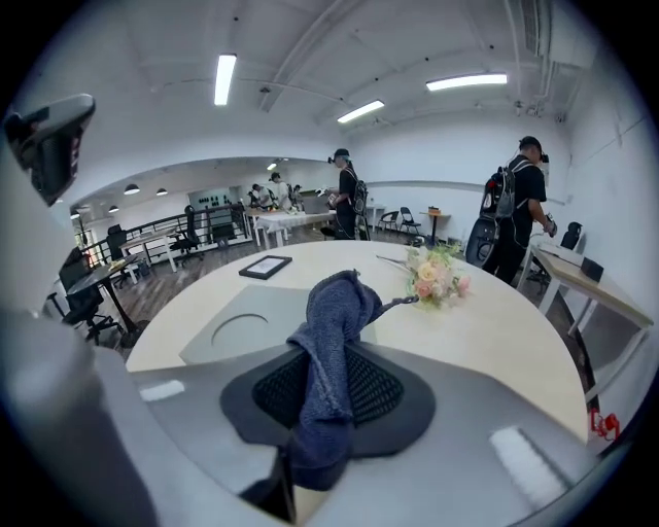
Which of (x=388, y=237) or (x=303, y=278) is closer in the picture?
(x=303, y=278)

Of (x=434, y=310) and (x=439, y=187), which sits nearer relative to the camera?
(x=434, y=310)

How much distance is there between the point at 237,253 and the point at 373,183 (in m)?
4.305

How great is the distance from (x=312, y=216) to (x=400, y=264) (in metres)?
1.634

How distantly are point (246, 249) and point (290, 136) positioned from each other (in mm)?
3223

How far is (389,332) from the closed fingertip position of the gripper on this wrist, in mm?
192

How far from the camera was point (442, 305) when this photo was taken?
299 millimetres

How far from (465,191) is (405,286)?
395.4 cm

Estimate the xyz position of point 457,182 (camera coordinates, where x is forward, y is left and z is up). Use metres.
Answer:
(2.678, -2.871, 1.812)

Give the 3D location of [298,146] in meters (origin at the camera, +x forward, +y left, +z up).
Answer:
(3.655, 0.880, 3.217)

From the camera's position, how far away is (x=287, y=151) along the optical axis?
3.552m

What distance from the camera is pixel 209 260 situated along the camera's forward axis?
8.760 feet

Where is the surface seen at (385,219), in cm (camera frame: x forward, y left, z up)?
(412.9, -155.7, 121.6)

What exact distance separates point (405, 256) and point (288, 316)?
513 millimetres

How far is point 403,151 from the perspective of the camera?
3.304 metres

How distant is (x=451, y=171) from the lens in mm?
2641

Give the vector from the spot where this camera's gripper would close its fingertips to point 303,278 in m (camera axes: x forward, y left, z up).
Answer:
(0.332, 0.070, 0.009)

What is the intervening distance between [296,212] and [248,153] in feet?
8.318

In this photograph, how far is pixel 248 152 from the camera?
301.0cm

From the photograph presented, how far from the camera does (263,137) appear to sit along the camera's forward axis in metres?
3.048

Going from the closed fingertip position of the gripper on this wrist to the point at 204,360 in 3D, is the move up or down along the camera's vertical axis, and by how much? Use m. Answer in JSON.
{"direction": "down", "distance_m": 0.066}

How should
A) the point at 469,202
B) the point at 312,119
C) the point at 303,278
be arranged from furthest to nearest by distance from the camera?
the point at 312,119, the point at 469,202, the point at 303,278

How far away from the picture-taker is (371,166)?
4189 millimetres

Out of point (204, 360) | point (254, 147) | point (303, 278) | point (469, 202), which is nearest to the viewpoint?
point (204, 360)

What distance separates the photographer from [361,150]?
419.6 centimetres

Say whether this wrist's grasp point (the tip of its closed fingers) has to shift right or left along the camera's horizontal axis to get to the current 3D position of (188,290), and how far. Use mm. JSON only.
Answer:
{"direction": "left", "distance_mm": 415}
